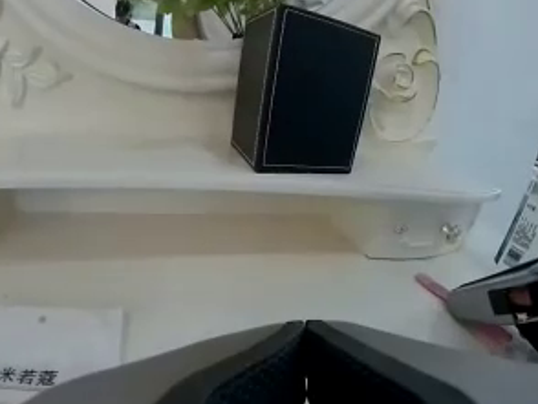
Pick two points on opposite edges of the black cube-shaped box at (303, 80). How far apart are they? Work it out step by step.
Actual size: about 11.7 cm
Endpoints: (285, 172), (317, 12)
Apparent size = sqrt((317 - 285)^2 + (172 - 12)^2) = 163 px
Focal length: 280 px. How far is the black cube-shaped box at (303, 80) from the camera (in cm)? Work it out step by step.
Distance = focal length * actual size / apparent size = 280 * 11.7 / 163 = 20.1 cm
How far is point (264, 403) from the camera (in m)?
0.075
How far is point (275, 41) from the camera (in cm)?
16.9
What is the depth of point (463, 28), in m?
0.336
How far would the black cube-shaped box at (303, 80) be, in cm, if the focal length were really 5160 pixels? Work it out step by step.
Distance = focal length * actual size / apparent size = 5160 * 11.7 / 163 = 370.4 cm
